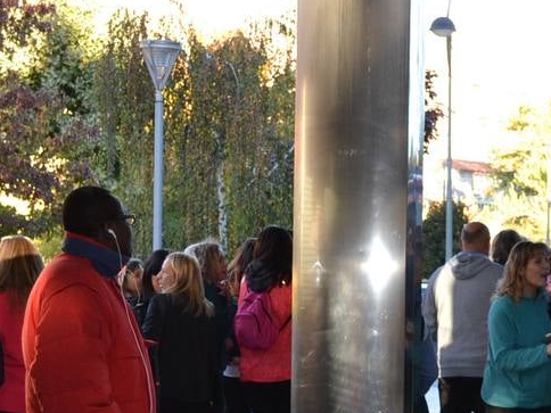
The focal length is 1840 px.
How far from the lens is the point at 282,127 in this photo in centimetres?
3935

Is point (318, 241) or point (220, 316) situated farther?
point (220, 316)

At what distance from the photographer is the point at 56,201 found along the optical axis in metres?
45.9

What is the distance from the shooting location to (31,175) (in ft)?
147

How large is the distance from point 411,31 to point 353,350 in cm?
168

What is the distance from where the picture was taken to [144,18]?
38.4 meters

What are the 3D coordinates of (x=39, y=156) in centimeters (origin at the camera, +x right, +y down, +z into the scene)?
(-575, -121, 4617)

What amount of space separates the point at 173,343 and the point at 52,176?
3399 cm

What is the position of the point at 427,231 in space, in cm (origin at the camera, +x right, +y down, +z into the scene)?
(597, 97, 7256)

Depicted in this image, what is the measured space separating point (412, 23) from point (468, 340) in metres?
2.88

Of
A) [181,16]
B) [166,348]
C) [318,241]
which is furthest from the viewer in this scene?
[181,16]

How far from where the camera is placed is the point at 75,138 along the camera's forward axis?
47471 mm

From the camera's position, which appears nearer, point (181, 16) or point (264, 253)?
point (264, 253)

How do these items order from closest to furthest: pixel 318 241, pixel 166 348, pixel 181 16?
pixel 318 241
pixel 166 348
pixel 181 16

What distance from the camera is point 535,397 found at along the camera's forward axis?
10594 mm

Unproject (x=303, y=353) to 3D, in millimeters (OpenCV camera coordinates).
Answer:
(140, 744, 9361)

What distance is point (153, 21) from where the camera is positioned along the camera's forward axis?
3981 centimetres

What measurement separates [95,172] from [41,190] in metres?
1.41

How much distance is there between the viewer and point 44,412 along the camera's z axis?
22.1 ft

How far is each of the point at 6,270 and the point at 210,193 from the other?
2867cm

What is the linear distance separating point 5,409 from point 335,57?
2.98 m

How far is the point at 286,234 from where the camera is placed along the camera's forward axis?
12282mm
